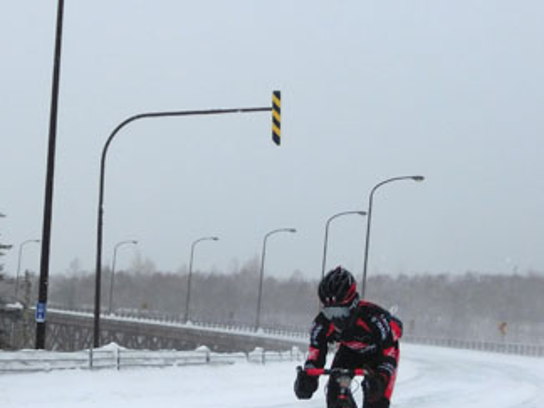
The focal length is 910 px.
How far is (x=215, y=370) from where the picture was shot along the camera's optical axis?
91.6 ft

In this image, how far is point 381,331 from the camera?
6.31 metres

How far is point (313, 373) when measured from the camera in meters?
6.09

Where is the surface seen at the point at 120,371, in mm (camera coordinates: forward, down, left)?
(21940, 4133, 3734)

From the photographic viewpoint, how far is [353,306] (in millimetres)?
6363

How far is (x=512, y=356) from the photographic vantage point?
7142cm

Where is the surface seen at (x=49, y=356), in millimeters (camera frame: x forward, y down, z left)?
(19866, 3421, 4981)

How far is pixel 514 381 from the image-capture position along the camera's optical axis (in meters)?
33.7

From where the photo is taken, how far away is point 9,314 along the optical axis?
68.2m

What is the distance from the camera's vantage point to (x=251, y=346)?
76053 millimetres

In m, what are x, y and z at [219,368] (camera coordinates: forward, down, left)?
(28.86, 5.29, 1.69)

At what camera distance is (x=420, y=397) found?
75.5ft
